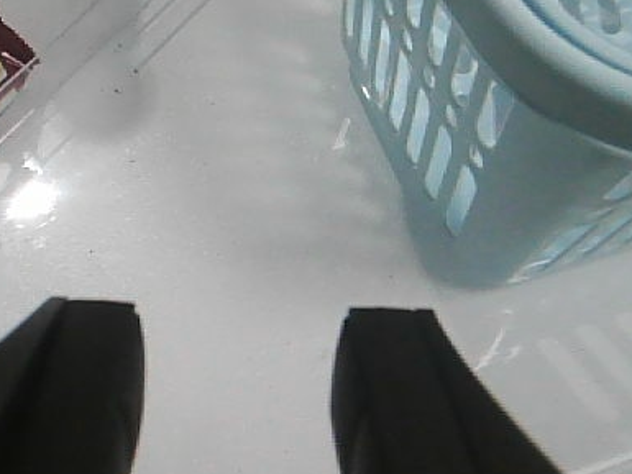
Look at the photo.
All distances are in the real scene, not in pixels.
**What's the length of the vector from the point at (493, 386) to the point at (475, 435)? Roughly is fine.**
about 27 cm

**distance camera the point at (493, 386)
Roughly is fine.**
about 35 cm

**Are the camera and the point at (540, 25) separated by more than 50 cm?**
no

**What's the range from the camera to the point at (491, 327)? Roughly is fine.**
about 37 cm

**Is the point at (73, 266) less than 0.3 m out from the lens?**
no

